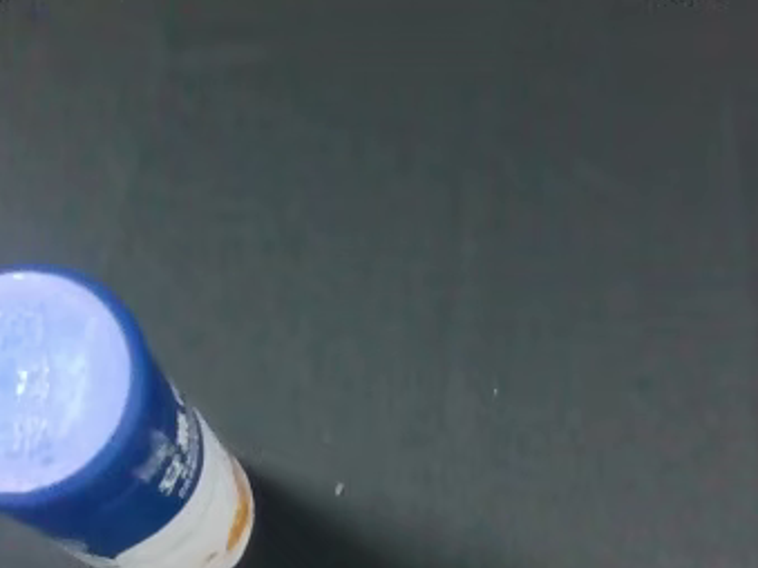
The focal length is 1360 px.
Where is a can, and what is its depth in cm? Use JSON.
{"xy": [39, 408], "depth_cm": 27.2}
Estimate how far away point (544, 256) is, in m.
0.471
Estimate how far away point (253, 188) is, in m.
0.485
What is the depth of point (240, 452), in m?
0.451
